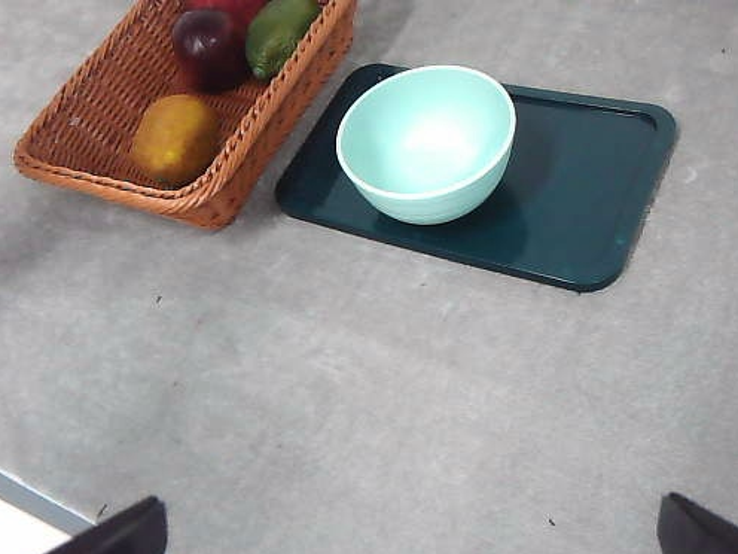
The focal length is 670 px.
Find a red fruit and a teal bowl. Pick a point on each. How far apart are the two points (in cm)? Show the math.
Red fruit: at (207, 37), depth: about 53.1 cm
Teal bowl: at (424, 140), depth: about 49.1 cm
Difference in the image plane: about 19.4 cm
Depth difference = 53.1 - 49.1 = 4.0 cm
Straight-line distance = sqrt(difference in the image plane^2 + depth difference^2) = sqrt(19.4^2 + 4.0^2) = 19.8 cm
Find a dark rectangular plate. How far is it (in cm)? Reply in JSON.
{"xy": [560, 224], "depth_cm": 45.2}
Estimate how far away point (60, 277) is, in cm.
52.1
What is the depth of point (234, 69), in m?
0.551
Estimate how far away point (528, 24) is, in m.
0.561
